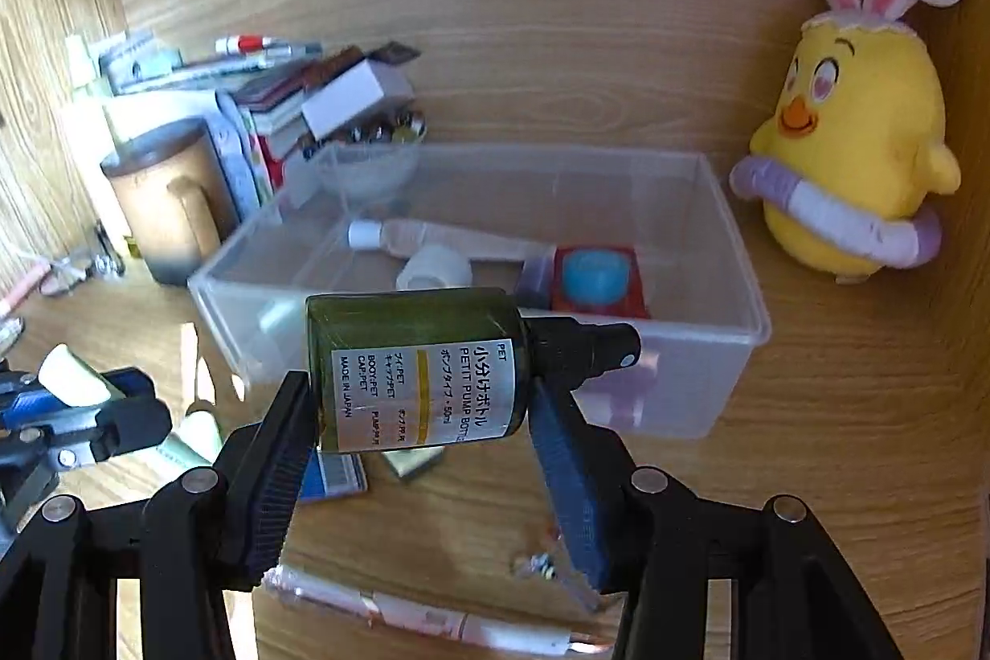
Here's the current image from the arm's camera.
Operator: If you measured from the camera, would the dark green pump bottle @ column 409, row 369 or the brown mug @ column 168, row 177 be closer?
Robot: dark green pump bottle
Operator: What is the Euclidean distance between the dark green pump bottle @ column 409, row 369 and the yellow chick plush @ column 841, row 148, in cm? Leave out the unit.
Robot: 27.3
Operator: Ignore everything else; how wide is the dark green pump bottle @ column 409, row 369, in cm? Leave out the unit.
Robot: 3.7
